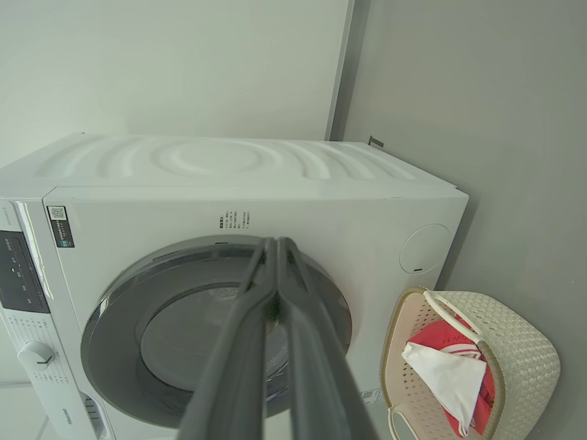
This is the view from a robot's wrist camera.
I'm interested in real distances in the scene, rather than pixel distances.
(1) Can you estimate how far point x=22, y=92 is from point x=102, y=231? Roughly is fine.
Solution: I get 62 cm.
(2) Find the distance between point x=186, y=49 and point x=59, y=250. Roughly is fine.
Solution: Roughly 58 cm.
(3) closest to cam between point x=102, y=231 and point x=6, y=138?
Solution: That's point x=102, y=231.
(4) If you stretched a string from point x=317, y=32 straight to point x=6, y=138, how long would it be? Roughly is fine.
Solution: The distance is about 83 cm.
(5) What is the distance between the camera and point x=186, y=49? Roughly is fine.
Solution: 69 cm.
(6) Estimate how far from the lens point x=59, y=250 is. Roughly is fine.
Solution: About 32 cm.
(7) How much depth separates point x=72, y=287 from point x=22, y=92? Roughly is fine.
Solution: My estimate is 29 cm.
